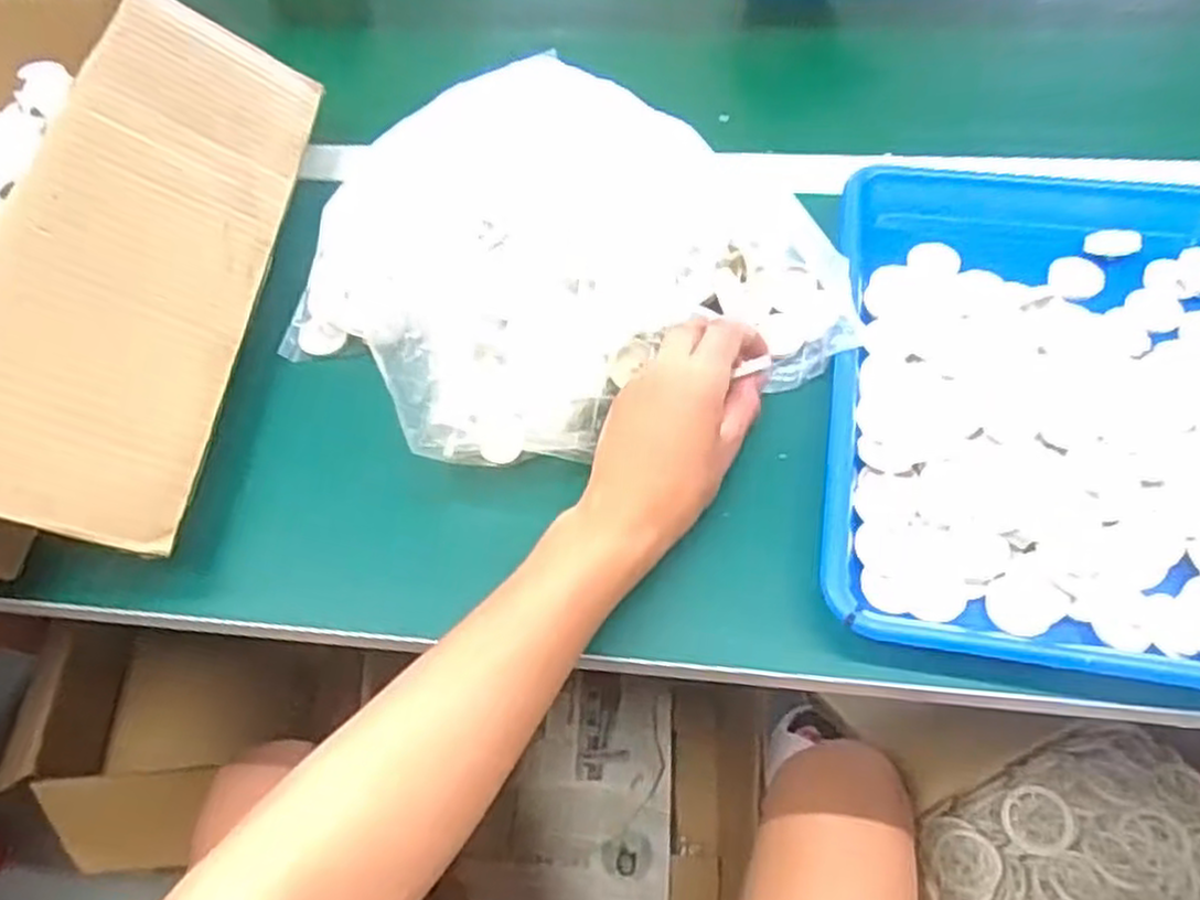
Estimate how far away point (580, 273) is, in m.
0.467
